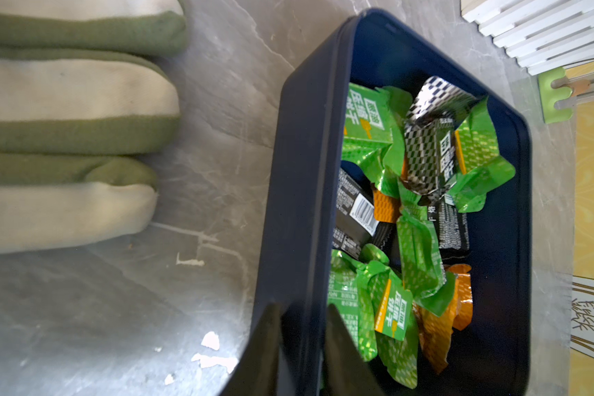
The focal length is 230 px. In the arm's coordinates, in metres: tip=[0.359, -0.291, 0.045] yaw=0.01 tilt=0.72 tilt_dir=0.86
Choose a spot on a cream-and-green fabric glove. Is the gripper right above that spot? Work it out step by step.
Cream-and-green fabric glove: pixel (38, 202)
Where the gripper would land: (297, 316)
Offset right in the image ≈ -0.087 m
Offset up in the image ≈ 0.044 m
Image right, in the arm's axes = (cos(yaw), sin(yaw)) = (cos(0.01), sin(0.01)) = (1.000, 0.010)
Image up, in the arm's axes = (-sin(yaw), cos(yaw)) = (-0.010, 1.000)
Move = offset right * image right + offset up * image up = -0.087 * (1.000, 0.010) + 0.044 * (-0.010, 1.000) = (-0.087, 0.043) m
New position = tip + move = (0.359, -0.291) + (-0.087, 0.043) = (0.272, -0.248) m
Distance to move = sqrt((-0.087)^2 + 0.043^2) = 0.097 m
Lined up (within 0.02 m)? 0.097 >= 0.02, so no
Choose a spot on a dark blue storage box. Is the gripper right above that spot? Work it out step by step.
Dark blue storage box: pixel (375, 54)
Where the gripper would land: (297, 316)
Offset right in the image ≈ 0.048 m
Offset up in the image ≈ 0.118 m
Image right, in the arm's axes = (cos(yaw), sin(yaw)) = (cos(0.01), sin(0.01)) = (1.000, 0.010)
Image up, in the arm's axes = (-sin(yaw), cos(yaw)) = (-0.010, 1.000)
Move = offset right * image right + offset up * image up = 0.048 * (1.000, 0.010) + 0.118 * (-0.010, 1.000) = (0.047, 0.118) m
New position = tip + move = (0.359, -0.291) + (0.047, 0.118) = (0.406, -0.173) m
Distance to move = sqrt(0.047^2 + 0.118^2) = 0.127 m
Lined up (within 0.02 m)? 0.127 >= 0.02, so no
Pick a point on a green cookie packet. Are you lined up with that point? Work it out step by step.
Green cookie packet: pixel (372, 147)
Where the gripper would land: (297, 316)
Offset right in the image ≈ 0.056 m
Offset up in the image ≈ 0.072 m
Image right, in the arm's axes = (cos(yaw), sin(yaw)) = (cos(0.01), sin(0.01)) = (1.000, 0.010)
Image up, in the arm's axes = (-sin(yaw), cos(yaw)) = (-0.010, 1.000)
Move = offset right * image right + offset up * image up = 0.056 * (1.000, 0.010) + 0.072 * (-0.010, 1.000) = (0.055, 0.073) m
New position = tip + move = (0.359, -0.291) + (0.055, 0.073) = (0.414, -0.218) m
Distance to move = sqrt(0.055^2 + 0.073^2) = 0.091 m
Lined up (within 0.02 m)? 0.091 >= 0.02, so no
